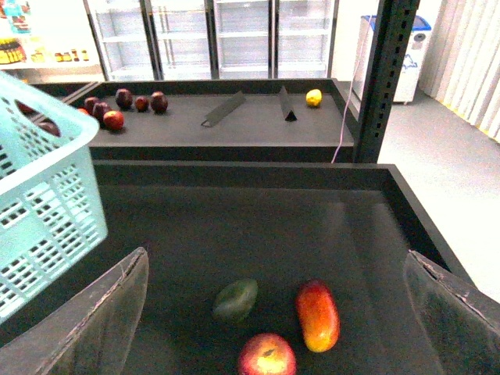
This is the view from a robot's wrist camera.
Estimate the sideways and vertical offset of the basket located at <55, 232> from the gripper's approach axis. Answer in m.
left: 0.239 and down: 0.155
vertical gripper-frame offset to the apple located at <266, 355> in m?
down: 0.331
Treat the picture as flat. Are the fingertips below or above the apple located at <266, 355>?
Above.
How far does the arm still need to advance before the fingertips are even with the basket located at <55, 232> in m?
0.214
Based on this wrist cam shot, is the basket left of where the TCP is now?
Yes.
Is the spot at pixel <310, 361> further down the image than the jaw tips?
Yes.
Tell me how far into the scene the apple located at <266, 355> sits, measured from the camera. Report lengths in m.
0.417
